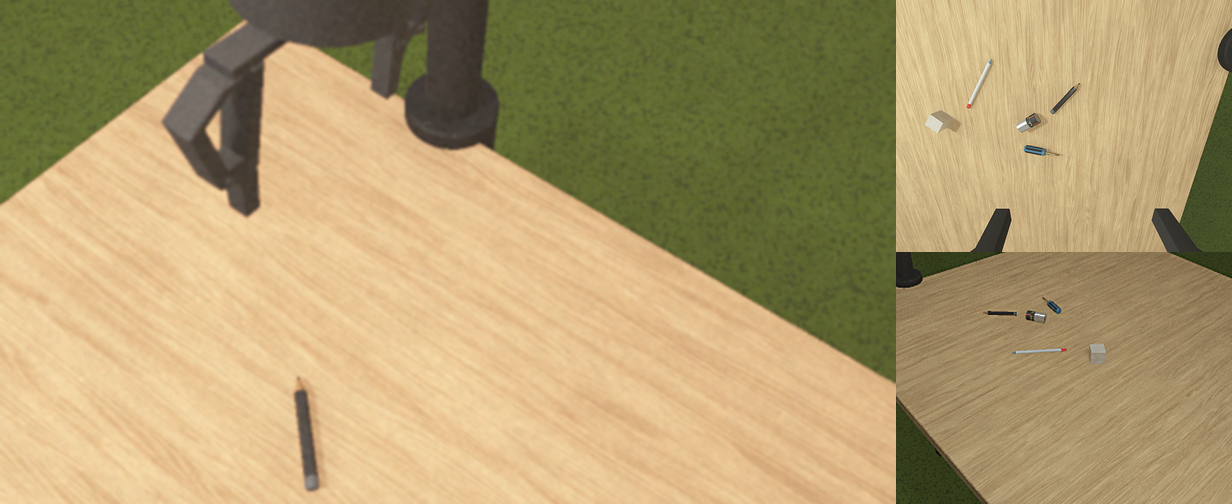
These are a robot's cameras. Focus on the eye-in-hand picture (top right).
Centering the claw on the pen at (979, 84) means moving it 20.1 cm left and 2.5 cm up.
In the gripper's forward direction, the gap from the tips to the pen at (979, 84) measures 31.5 cm.
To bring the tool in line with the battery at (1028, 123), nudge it left.
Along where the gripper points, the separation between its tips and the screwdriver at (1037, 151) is 28.6 cm.
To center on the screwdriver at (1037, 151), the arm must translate left.
